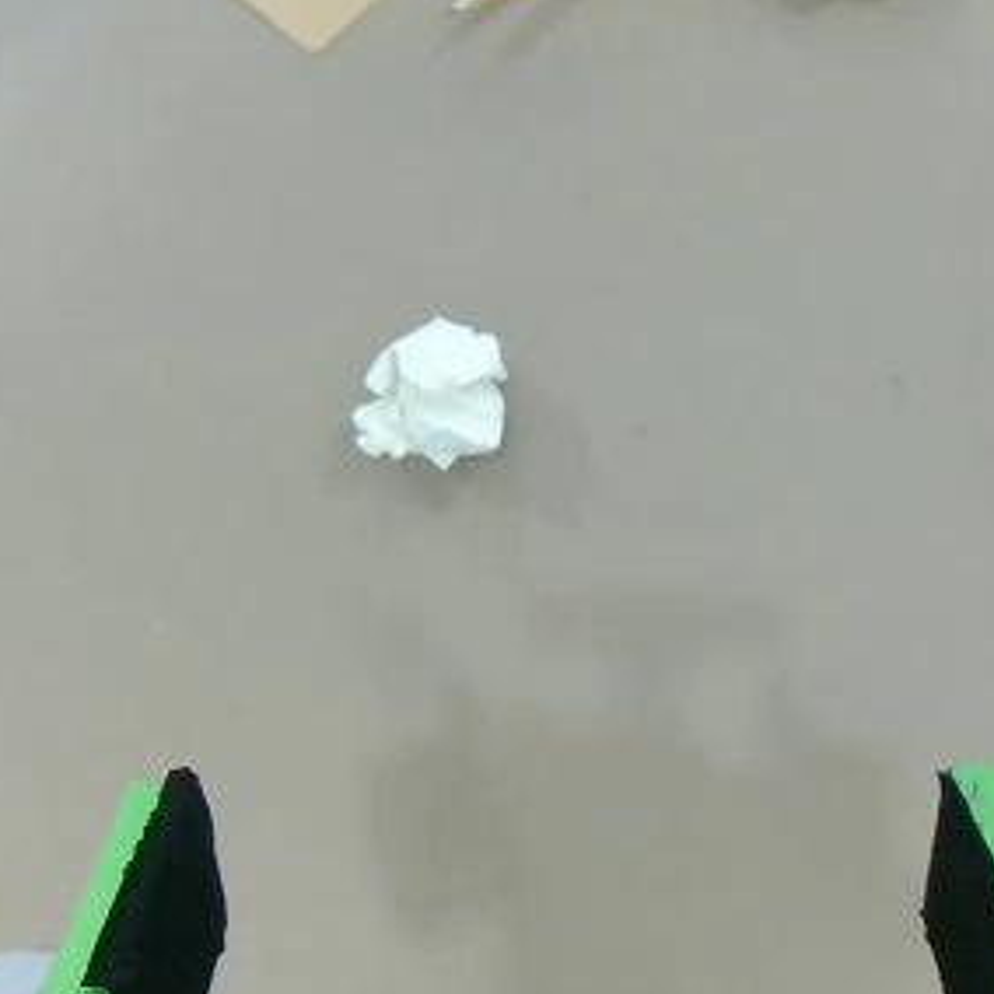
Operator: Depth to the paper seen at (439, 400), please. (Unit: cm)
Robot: about 40 centimetres
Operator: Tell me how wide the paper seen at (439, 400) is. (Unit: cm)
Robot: about 4 centimetres
